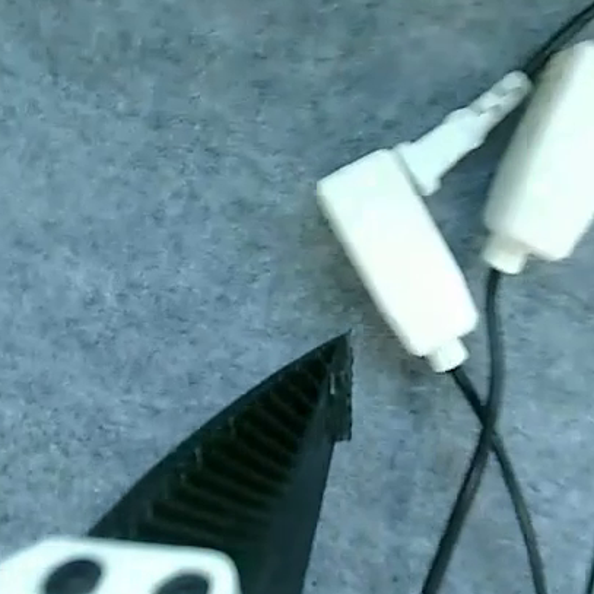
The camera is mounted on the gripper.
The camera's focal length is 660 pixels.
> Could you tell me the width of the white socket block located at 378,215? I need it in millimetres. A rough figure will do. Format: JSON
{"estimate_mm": 21}
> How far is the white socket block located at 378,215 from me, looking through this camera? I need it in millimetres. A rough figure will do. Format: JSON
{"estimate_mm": 150}
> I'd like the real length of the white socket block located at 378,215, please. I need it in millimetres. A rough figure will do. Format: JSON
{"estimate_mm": 55}
